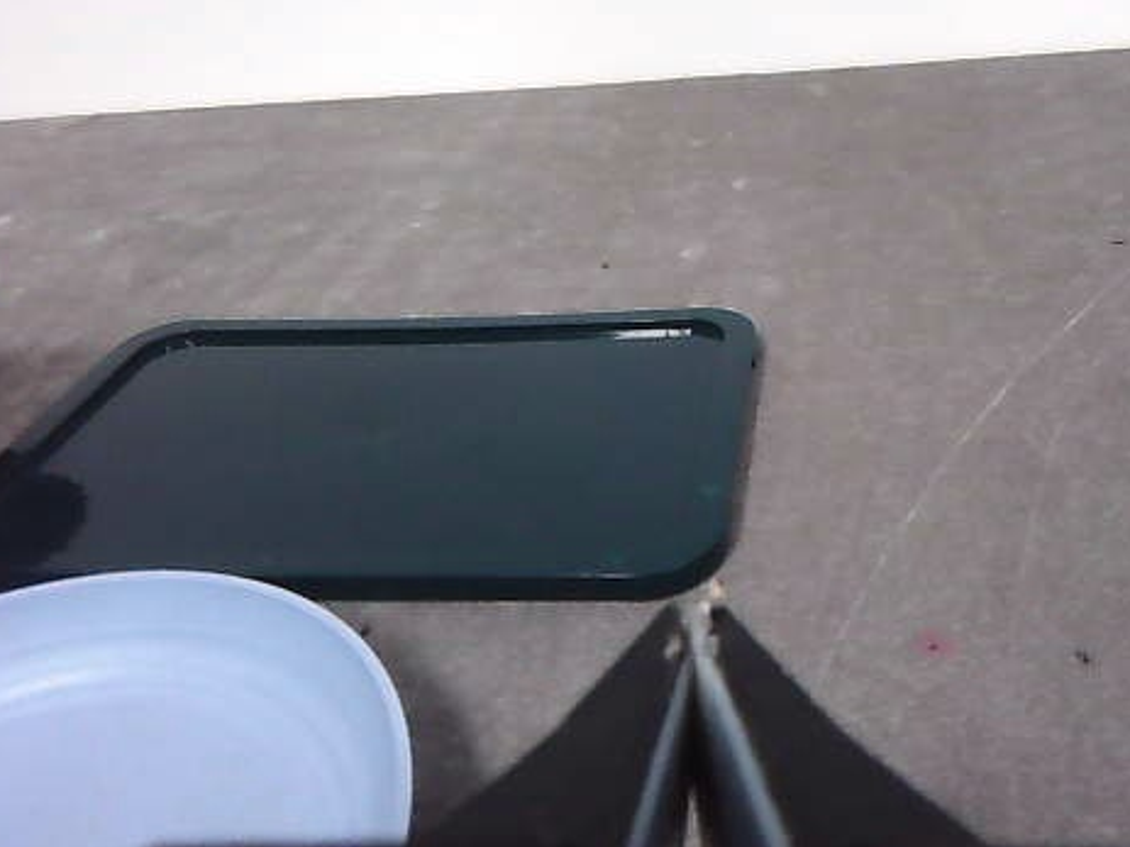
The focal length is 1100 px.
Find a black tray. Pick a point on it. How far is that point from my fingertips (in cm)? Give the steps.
Where the fingertips would meet: pixel (701, 685), depth ≈ 12.3 cm
Black tray: pixel (535, 455), depth ≈ 37.2 cm
Ahead = object depth - fingertip depth = 37.2 - 12.3 = 24.9 cm
Right of the fingertips ≈ -5.4 cm
Down from the fingertips ≈ -1.8 cm
Straight-line distance = sqrt(ahead^2 + right^2 + down^2) = sqrt(24.9^2 + (-5.4)^2 + (-1.8)^2) = 25.5 cm
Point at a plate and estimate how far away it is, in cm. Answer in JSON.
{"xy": [96, 718], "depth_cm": 29.4}
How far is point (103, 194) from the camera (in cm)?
65.3
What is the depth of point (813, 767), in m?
0.09
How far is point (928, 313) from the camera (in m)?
0.44
